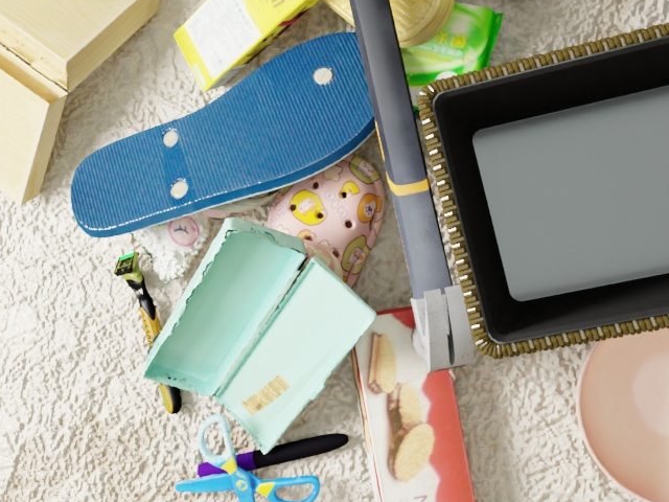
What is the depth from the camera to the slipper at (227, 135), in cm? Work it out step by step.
Edges: (77, 223), (366, 79)
True span parallel to the image plane ≈ 26.8 cm
Span in the image = √((366 - 77)² + (223 - 79)²) = 323 px
Focal length ≈ 960 px
Depth = focal length × true span / span in the image = 960 × 26.8 / 323 = 79.7 cm
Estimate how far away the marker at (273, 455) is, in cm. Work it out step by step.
Edges: (197, 474), (348, 437)
True span parallel to the image plane ≈ 13.1 cm
Span in the image = √((348 - 197)² + (474 - 437)²) = 155 px
Depth = focal length × true span / span in the image = 960 × 13.1 / 155 = 81.1 cm
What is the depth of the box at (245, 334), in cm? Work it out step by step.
Edges: (300, 239), (201, 395)
True span parallel to the image plane ≈ 14.7 cm
Span in the image = √((300 - 201)² + (395 - 239)²) = 185 px
Depth = focal length × true span / span in the image = 960 × 14.7 / 185 = 76.3 cm
